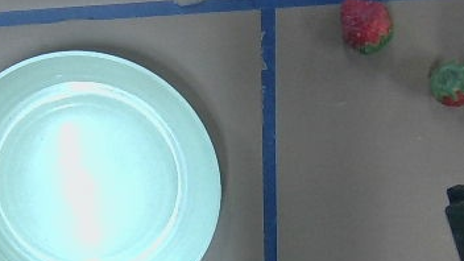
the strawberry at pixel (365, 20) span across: 3.1 cm.
